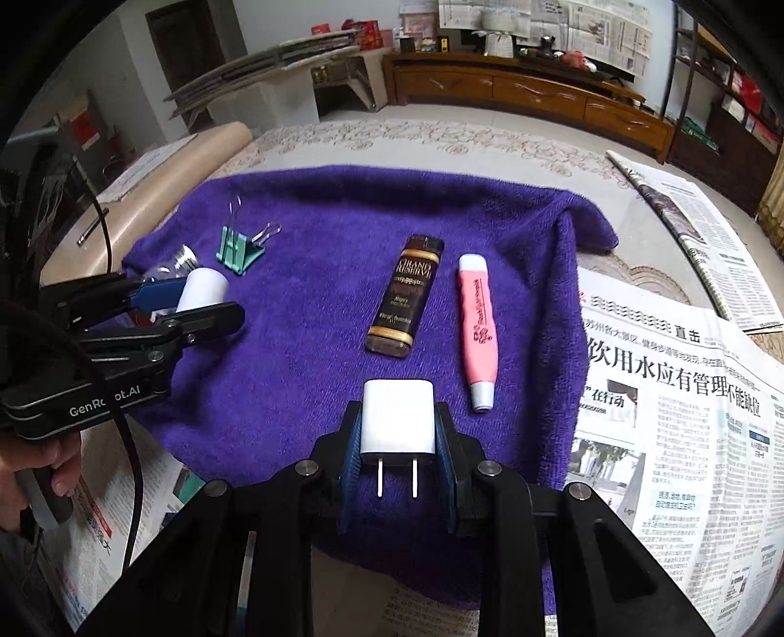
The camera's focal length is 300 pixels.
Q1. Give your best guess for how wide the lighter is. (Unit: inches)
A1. I'd put it at 0.9 inches.

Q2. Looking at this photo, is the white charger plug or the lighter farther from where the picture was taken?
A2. The more distant is the lighter.

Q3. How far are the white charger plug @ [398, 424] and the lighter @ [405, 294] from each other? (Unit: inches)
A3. I'd say 3.0 inches.

